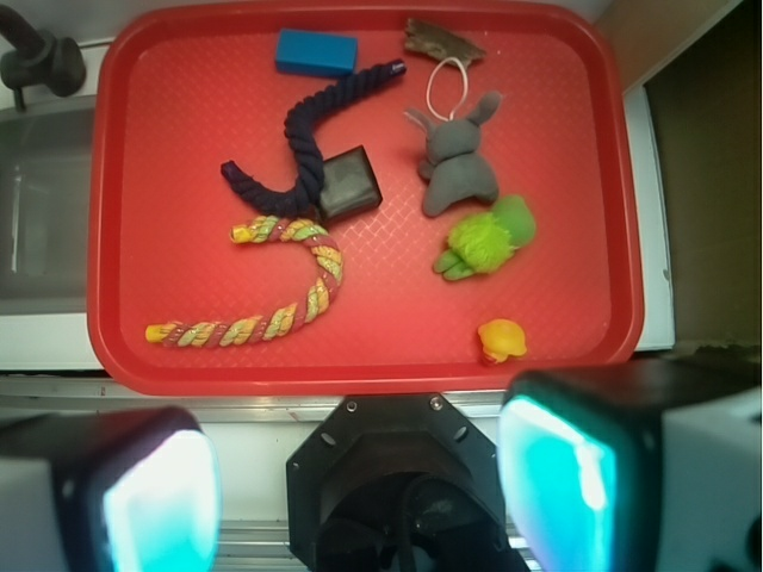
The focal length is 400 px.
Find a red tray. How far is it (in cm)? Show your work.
Pixel: (358, 379)
Endpoints: (92, 197), (632, 197)
Size in pixels = 632 − 92 = 540 px
Physical size ≈ 40.1 cm
Depth = focal length × physical size / size in pixels = 400 × 40.1 / 540 = 29.7 cm
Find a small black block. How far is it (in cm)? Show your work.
Pixel: (349, 181)
Endpoints: (335, 157), (354, 213)
Size in pixels = √((354 − 335)² + (213 − 157)²) = 59 px
Physical size ≈ 4.2 cm
Depth = focal length × physical size / size in pixels = 400 × 4.2 / 59 = 28.5 cm
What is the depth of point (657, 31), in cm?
24.1
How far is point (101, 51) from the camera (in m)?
0.309
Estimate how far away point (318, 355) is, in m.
0.286
